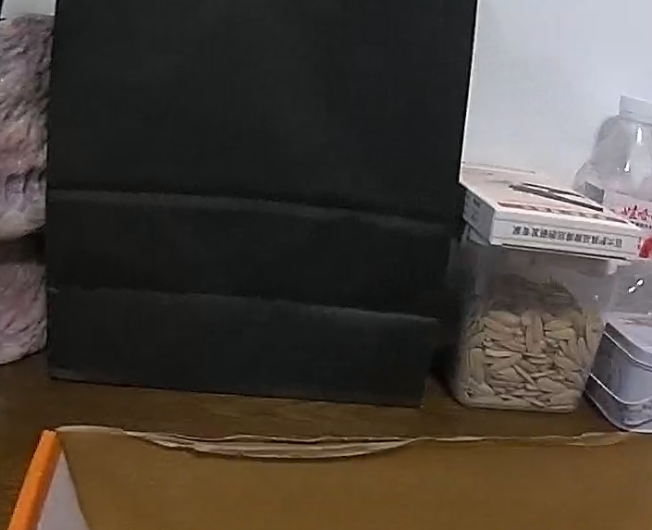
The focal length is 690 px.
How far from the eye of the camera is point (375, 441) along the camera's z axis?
27.7 centimetres

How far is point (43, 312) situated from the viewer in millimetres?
458

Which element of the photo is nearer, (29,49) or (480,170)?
(29,49)

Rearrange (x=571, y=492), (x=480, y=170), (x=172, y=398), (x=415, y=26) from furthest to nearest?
(x=480, y=170)
(x=172, y=398)
(x=415, y=26)
(x=571, y=492)

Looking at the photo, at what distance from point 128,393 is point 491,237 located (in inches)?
9.62

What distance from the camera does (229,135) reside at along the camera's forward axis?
0.397 metres

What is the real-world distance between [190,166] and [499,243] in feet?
0.603

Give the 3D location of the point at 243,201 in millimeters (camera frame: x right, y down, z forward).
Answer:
(-48, -38, 407)

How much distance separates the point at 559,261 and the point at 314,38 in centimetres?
19.4

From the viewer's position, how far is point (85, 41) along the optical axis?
389 mm

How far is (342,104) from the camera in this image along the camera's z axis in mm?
386

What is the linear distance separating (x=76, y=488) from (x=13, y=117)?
254mm

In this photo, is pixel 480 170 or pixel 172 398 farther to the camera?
pixel 480 170

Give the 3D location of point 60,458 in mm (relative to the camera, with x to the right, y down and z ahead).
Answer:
(-103, 73, 246)

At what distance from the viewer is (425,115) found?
384 mm

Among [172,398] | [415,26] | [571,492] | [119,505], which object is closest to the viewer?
[119,505]

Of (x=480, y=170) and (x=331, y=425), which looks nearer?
(x=331, y=425)

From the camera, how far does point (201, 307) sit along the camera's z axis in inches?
16.71

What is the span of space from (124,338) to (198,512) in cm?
18.3

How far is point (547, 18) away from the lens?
18.85 inches

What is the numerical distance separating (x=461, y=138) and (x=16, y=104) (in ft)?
0.893

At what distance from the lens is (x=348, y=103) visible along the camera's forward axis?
1.267 ft

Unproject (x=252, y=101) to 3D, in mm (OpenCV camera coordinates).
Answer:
(-40, -95, 391)
